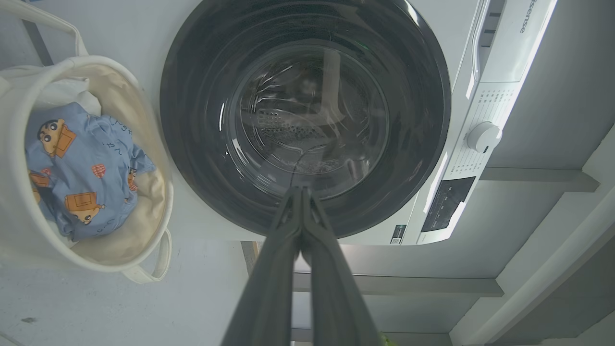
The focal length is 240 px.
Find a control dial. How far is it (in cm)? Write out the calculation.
Pixel: (483, 137)
Endpoints: (475, 151), (491, 122)
Apparent size = √((491 - 475)² + (151 - 122)²) = 33 px
Actual size ≈ 5.4 cm
Distance from the camera = focal length × actual size / apparent size = 240 × 5.4 / 33 = 39.3 cm
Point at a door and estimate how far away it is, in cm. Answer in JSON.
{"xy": [307, 115], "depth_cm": 46.4}
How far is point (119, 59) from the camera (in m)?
0.380
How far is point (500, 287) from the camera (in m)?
1.989
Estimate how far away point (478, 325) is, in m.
2.165
